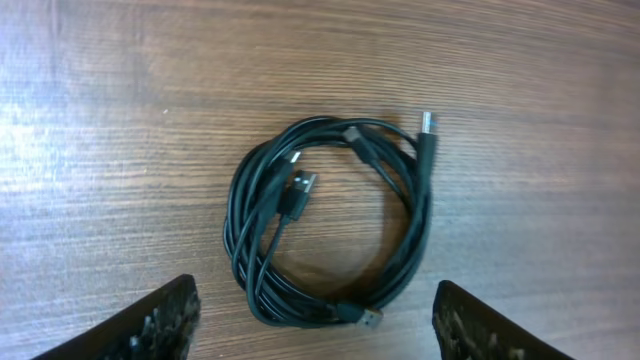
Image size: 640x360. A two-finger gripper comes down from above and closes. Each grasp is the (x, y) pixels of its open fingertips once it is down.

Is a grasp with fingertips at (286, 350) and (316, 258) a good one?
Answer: Yes

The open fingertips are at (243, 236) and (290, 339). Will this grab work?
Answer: No

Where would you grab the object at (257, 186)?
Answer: [[354, 179], [391, 105]]

